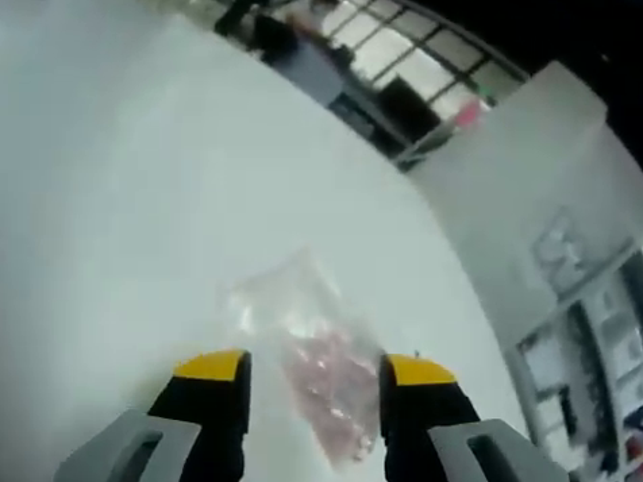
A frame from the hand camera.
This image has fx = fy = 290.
Query: Using depth, how far is point (464, 409) from point (328, 258) (cm)? No need to be exact.
Result: approx 18cm
Query: Point (328, 258) is how far from the camera (cm)? No need to be exact.
Result: Depth: 25cm.
Query: What's the distance from my viewpoint to point (372, 154) (cm)? No need to be exact.
Result: 65cm or so.
Query: From point (372, 154), how far is point (482, 132) (cm)? No need to be exact.
Result: Just about 266cm.
